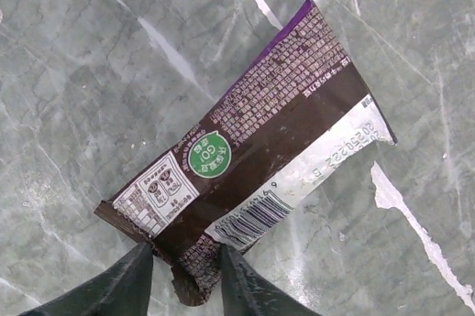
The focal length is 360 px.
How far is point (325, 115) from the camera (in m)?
0.121
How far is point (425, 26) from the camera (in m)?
0.139
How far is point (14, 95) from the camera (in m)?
0.148
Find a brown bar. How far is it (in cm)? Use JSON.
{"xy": [261, 148], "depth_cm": 12.6}
